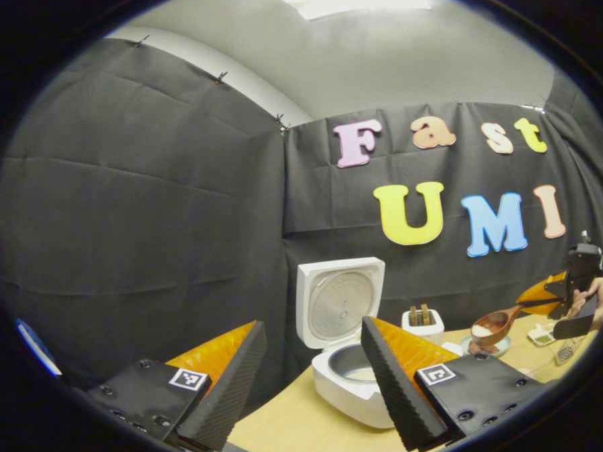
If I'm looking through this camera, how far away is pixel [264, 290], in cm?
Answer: approximately 105.5 centimetres
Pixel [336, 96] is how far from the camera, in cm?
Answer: approximately 255.0 centimetres
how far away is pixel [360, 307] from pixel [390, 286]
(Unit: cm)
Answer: approximately 45.6 centimetres
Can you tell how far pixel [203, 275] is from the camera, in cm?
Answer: approximately 77.2 centimetres
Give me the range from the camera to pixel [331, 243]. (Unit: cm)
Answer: approximately 111.4 centimetres
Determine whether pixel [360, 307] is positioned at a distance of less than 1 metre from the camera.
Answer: yes
